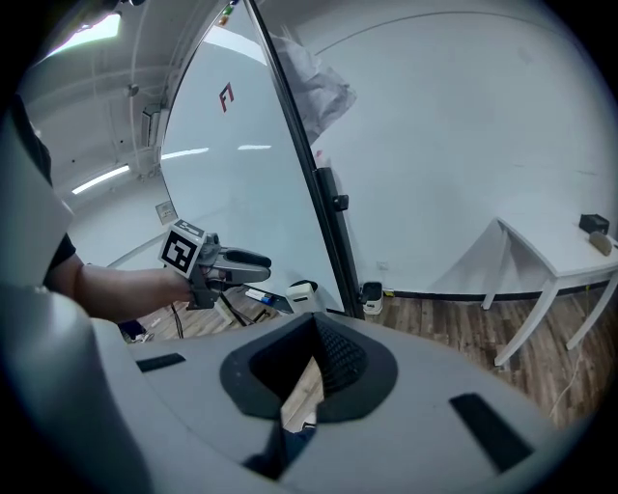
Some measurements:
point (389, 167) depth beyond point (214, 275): 60.7 centimetres
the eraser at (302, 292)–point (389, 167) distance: 96.7 centimetres
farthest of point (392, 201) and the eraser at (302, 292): Point (392, 201)
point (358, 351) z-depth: 6.2 centimetres
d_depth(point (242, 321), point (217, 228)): 79.7 centimetres
